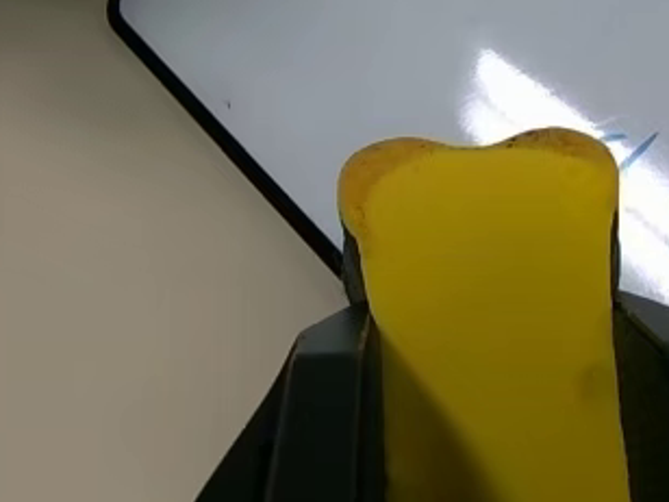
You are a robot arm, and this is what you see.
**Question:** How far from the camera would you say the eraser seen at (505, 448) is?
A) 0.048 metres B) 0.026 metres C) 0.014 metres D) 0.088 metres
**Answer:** D)

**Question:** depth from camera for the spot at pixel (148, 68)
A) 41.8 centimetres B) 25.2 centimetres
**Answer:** B)

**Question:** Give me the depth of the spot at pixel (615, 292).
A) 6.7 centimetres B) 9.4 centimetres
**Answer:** B)

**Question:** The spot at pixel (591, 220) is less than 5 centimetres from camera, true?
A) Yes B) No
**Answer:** B)

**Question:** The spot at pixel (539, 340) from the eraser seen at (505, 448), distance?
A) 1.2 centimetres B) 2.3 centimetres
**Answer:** A)

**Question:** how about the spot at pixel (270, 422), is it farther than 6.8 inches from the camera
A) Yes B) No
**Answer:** B)

